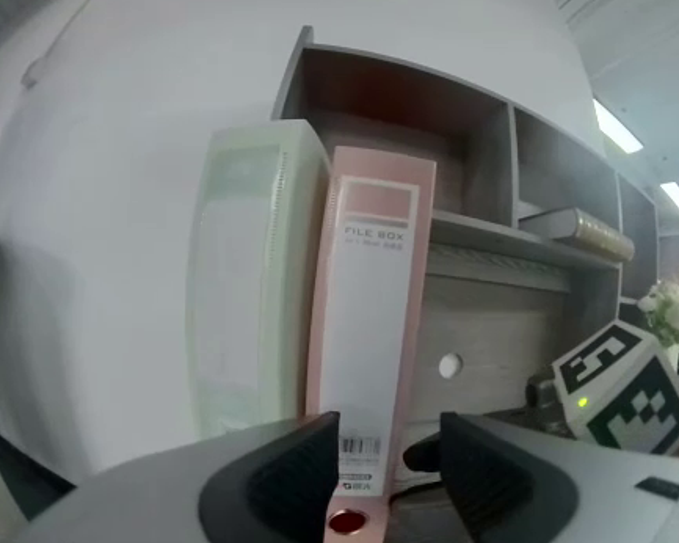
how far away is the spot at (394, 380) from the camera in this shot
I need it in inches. ~4.4 inches
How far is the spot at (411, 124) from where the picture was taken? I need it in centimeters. ~38.4 centimeters
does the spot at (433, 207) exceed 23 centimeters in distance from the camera yes
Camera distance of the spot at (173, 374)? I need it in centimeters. ~36.3 centimeters
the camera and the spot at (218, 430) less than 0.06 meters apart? no
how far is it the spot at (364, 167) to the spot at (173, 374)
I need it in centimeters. ~45.4 centimeters
